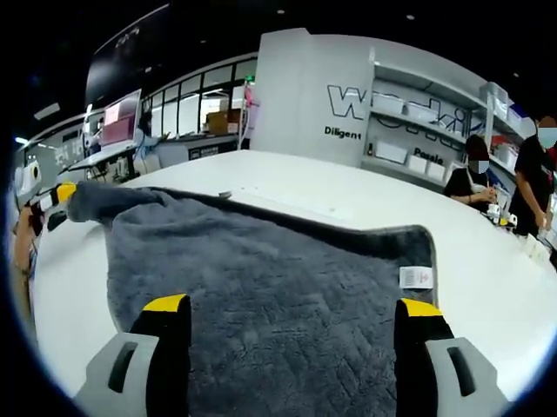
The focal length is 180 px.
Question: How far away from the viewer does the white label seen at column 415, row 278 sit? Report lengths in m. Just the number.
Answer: 0.194

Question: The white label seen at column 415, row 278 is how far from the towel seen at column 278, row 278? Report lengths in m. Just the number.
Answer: 0.181

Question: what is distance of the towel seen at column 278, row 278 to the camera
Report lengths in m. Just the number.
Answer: 0.205

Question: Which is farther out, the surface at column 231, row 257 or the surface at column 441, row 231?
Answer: surface at column 441, row 231

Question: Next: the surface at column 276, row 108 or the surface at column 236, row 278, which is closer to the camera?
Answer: surface at column 236, row 278

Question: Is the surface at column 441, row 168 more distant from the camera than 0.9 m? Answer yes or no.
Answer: Yes.

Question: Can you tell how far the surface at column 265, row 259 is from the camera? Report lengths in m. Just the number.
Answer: 0.231

